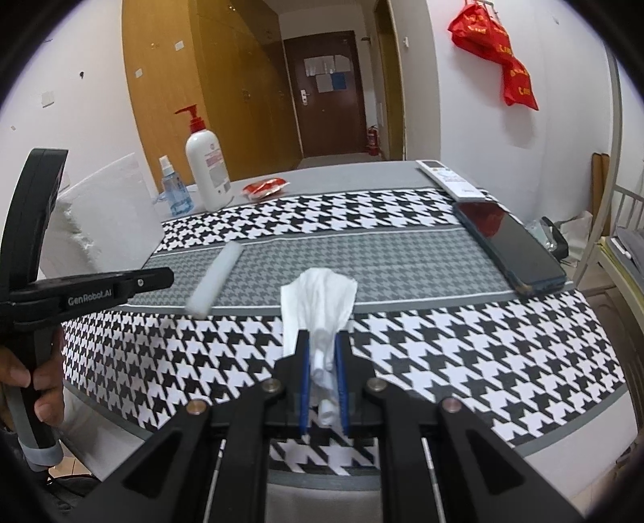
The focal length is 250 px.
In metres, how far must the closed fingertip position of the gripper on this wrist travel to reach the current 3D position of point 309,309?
0.037

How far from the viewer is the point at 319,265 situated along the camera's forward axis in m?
0.238

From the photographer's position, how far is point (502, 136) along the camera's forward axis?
922mm

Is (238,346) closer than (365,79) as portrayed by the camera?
Yes

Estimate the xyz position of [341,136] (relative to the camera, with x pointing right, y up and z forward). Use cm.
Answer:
(29.5, 210.4, 336.2)

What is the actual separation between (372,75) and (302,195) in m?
3.554

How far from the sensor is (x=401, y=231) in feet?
0.865

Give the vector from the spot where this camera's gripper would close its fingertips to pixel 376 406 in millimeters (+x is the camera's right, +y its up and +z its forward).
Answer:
(16, -5, -61)

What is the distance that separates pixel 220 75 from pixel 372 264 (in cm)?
178.3

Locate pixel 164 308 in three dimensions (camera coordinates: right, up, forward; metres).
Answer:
(-0.168, -0.037, 0.222)

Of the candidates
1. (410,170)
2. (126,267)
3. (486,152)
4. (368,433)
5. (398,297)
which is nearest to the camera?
(368,433)

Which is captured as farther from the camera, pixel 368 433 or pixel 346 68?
pixel 346 68

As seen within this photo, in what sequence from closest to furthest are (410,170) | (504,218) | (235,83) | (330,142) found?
(504,218), (410,170), (235,83), (330,142)

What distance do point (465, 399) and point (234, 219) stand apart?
362 millimetres

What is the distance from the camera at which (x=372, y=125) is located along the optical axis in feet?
10.478

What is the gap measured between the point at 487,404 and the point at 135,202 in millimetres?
458

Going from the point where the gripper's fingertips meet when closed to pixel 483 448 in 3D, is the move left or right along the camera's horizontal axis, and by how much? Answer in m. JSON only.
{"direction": "right", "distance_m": 0.042}

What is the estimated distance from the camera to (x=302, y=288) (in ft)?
0.596

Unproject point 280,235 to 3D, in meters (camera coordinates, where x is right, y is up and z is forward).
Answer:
(-0.051, 0.046, 0.294)

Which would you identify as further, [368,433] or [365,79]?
[365,79]

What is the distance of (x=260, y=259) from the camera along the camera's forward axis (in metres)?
0.261

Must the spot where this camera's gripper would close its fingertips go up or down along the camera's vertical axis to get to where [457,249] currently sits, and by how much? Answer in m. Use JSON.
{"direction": "up", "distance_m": 0.061}

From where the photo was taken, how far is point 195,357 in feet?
0.560

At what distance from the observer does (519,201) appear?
1.143 m

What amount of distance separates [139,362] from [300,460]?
0.168 metres

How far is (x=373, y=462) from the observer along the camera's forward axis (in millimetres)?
101

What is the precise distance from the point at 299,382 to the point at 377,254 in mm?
181
